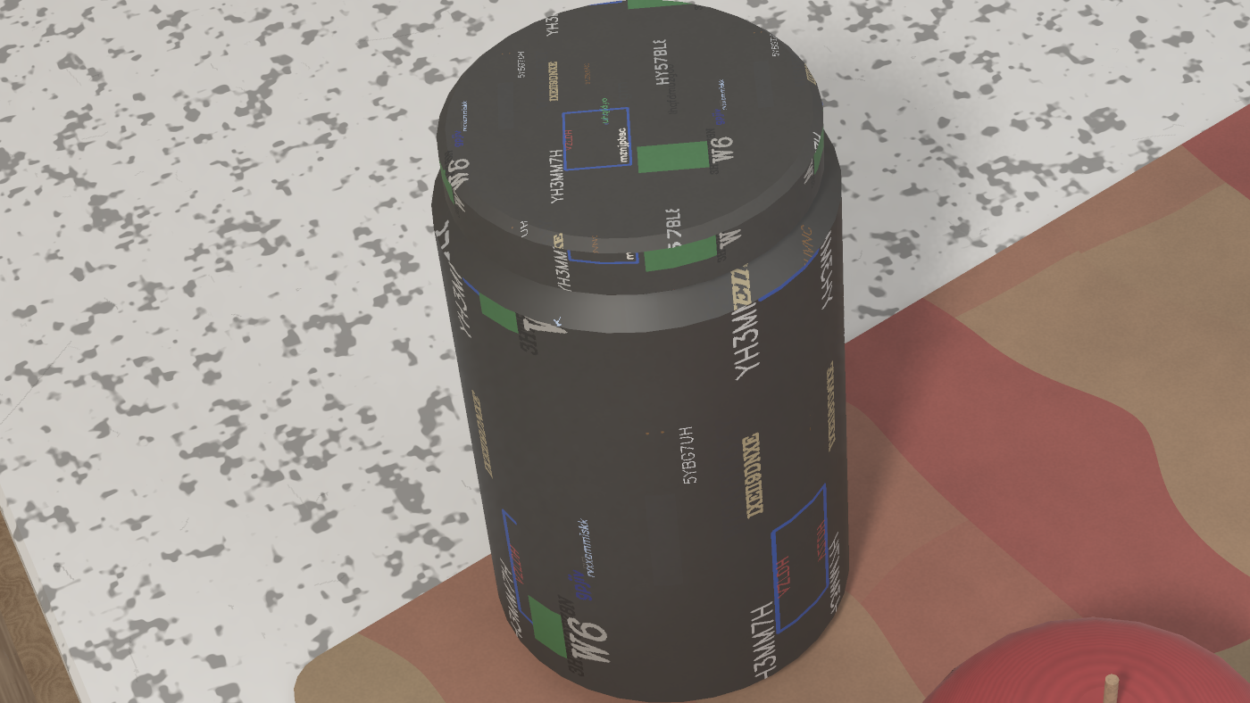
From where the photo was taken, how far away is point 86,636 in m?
0.610

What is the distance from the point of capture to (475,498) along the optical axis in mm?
632

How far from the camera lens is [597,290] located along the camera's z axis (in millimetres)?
487

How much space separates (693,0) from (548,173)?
0.284m

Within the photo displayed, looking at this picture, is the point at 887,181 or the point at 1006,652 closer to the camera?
the point at 1006,652

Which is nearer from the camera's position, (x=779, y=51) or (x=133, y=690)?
(x=779, y=51)

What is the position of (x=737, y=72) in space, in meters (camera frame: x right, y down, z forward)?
(0.023, -0.056, 0.512)

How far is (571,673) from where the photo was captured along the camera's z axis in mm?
578

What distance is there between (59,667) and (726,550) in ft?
3.668

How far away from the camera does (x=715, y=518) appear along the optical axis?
53.2cm

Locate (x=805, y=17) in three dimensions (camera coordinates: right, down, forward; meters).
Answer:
(0.054, -0.100, 0.757)

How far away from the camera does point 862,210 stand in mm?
695

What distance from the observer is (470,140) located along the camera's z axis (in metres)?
0.503

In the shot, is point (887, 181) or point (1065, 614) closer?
point (1065, 614)

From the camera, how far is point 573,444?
0.517 m

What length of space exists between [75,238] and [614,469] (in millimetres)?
252

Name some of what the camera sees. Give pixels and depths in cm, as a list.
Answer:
- jar (651, 343): 49.2 cm

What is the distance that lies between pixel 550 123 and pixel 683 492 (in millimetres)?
82
